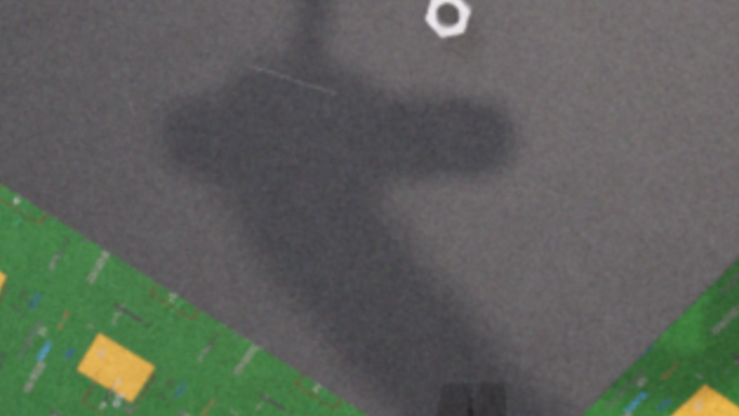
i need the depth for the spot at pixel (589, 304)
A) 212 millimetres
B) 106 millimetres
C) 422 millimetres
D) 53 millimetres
C
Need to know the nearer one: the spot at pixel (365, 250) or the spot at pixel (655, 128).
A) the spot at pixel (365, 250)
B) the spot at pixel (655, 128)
B
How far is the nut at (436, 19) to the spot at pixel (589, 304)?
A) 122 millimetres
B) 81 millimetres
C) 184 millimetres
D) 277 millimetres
C
